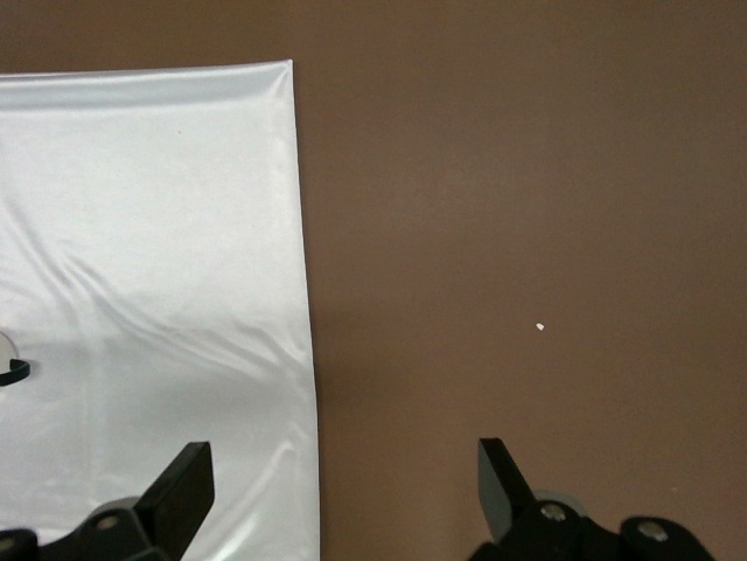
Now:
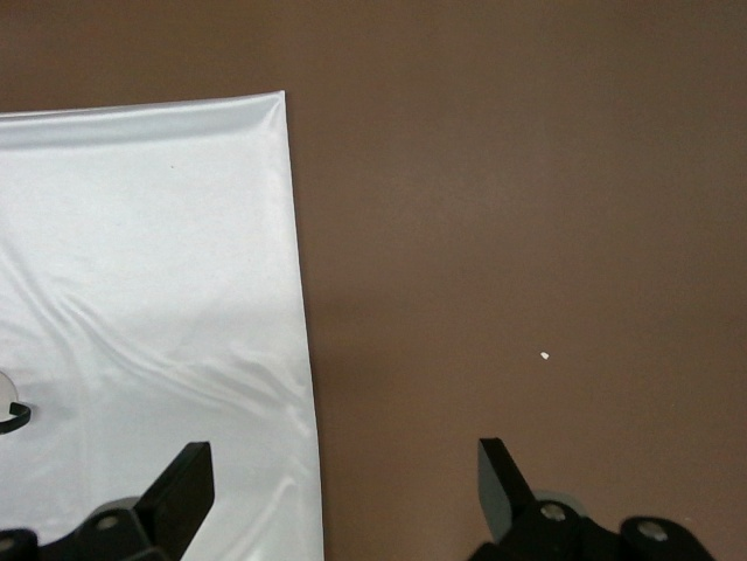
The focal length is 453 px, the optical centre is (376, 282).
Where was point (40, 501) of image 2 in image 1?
[39, 461]
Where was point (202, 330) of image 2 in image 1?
[205, 294]
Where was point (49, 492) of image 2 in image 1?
[49, 452]
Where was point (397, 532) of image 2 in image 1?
[392, 497]
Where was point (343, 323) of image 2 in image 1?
[344, 290]
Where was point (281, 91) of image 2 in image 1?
[289, 60]
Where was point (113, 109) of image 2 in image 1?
[122, 73]
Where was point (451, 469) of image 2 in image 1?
[446, 436]
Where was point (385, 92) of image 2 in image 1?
[391, 65]
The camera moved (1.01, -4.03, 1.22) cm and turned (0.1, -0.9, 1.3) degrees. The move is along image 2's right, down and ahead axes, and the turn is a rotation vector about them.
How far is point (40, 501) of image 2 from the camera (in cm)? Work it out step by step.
Same point in image 1: (39, 461)
Lens distortion: small
Without the rotation = (39, 461) rotated by (-0.1, 0.9, -1.3) degrees = (54, 467)
Parallax in y = 467 - 501 = -34 px
Pixels from centre = 467 - 282 = 185 px
Depth = (focal length · move down - pixels from centre · move ahead) / parallax = (453 · (-4.03) - 185 · 1.22) / (-34) = (-1825.59 - 225.7) / (-34) = -2051.29 / (-34) = 60.3 cm
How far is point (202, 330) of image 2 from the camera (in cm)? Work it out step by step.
Same point in image 1: (205, 294)
Lens distortion: small
Without the rotation = (205, 294) rotated by (-0.1, 0.9, -1.3) degrees = (213, 298)
Parallax in y = 298 - 330 = -32 px
Pixels from centre = 298 - 282 = 16 px
Depth = (focal length · move down - pixels from centre · move ahead) / parallax = (453 · (-4.03) - 16 · 1.22) / (-32) = (-1825.59 - 19.52) / (-32) = -1845.11 / (-32) = 57.7 cm
